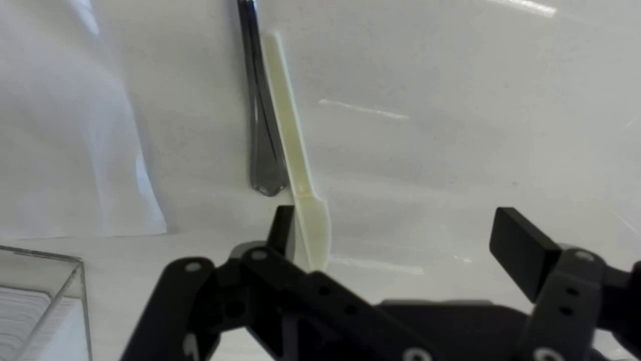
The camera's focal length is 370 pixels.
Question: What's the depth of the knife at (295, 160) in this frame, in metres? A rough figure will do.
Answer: 0.19 metres

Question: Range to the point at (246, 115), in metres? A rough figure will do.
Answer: 0.17 metres

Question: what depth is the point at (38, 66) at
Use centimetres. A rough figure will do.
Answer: 15 centimetres

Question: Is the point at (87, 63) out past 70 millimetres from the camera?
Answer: yes

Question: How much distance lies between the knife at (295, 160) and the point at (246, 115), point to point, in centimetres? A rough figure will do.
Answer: 3 centimetres

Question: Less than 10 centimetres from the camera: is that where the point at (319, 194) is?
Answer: no

